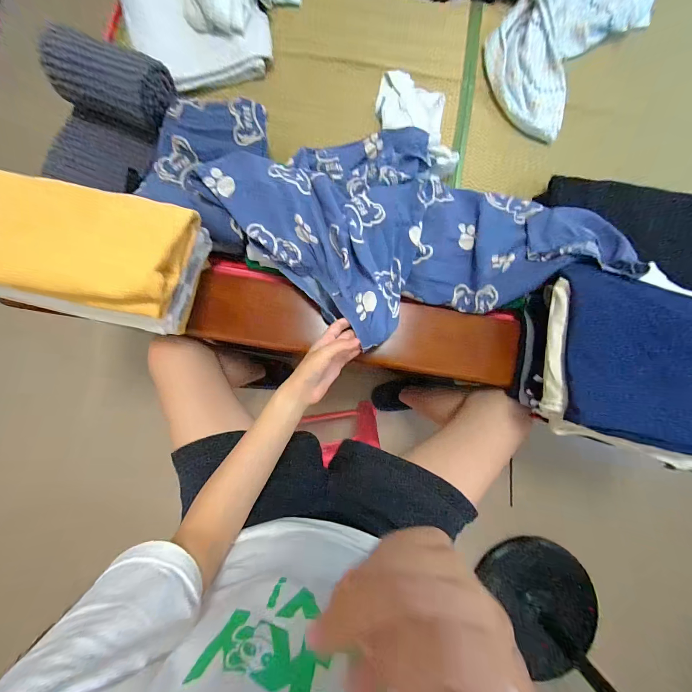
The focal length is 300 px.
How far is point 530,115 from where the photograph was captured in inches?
23.94

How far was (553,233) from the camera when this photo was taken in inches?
19.41

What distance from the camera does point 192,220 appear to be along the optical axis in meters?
0.434

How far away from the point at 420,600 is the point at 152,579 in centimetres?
25.6

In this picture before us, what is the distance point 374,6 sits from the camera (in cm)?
67.7

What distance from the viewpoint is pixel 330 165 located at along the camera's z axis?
513mm

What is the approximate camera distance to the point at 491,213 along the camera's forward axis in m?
0.526

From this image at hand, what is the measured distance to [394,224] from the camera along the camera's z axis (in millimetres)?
491

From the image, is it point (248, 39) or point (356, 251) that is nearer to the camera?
point (356, 251)

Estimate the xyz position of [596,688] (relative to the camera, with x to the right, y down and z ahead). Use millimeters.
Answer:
(550, 752, 661)

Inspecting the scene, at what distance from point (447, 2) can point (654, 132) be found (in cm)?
59.2

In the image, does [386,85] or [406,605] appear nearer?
[406,605]

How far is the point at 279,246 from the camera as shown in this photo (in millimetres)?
484

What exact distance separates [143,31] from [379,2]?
1.661ft

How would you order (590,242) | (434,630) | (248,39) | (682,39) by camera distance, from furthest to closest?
(682,39) > (248,39) > (590,242) > (434,630)

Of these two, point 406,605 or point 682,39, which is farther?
point 682,39

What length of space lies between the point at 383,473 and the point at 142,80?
30.65 inches

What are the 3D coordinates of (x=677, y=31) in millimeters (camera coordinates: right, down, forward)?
(732, -696, 666)

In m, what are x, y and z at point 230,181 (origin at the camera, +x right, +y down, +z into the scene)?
(-0.184, -0.261, 0.479)

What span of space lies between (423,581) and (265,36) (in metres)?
0.906

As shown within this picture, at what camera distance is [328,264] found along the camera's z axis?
474 mm

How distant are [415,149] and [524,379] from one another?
44.6cm

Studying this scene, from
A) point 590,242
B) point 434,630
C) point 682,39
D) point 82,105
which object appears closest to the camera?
point 434,630
